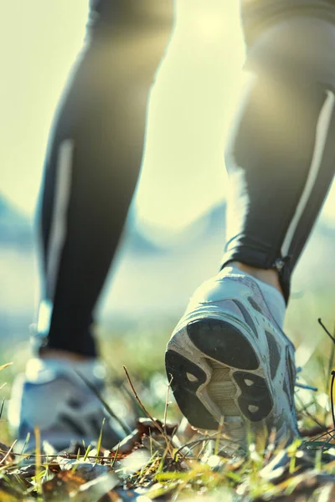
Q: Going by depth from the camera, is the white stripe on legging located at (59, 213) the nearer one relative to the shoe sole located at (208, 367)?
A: No
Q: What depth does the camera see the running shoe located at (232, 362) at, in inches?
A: 32.4
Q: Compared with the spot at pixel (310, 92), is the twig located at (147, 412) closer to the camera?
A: Yes
